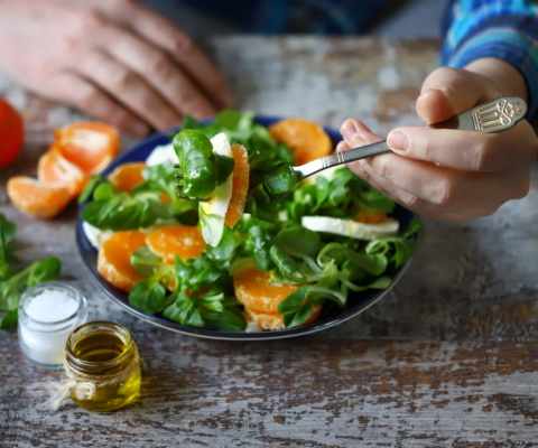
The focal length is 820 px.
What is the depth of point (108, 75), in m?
0.675
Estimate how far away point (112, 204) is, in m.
0.527
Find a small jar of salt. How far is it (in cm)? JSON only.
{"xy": [49, 322], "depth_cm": 47.1}
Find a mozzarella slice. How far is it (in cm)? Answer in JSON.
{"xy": [351, 227], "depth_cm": 51.5}
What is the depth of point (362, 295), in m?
0.502
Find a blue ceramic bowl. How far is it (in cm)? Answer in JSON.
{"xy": [160, 322], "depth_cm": 47.3}
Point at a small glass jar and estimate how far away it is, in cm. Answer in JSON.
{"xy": [103, 365], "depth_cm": 44.6}
